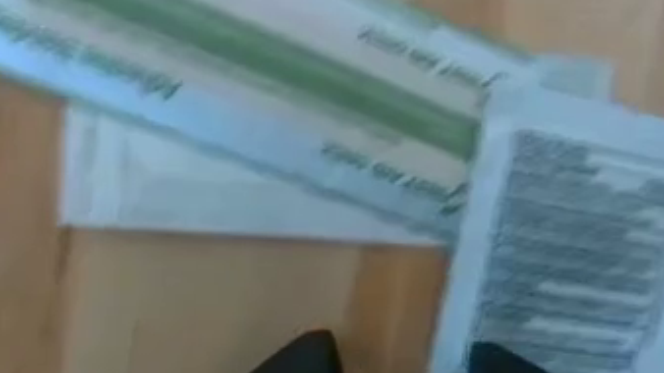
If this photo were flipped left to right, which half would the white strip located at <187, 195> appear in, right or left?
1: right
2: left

1

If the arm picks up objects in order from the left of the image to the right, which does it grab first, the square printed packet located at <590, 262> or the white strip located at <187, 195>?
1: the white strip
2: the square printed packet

1

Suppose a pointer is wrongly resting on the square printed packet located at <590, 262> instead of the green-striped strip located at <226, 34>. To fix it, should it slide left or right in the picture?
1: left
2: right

1

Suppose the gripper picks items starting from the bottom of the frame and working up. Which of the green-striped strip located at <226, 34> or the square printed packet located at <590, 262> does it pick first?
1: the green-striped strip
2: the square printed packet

2

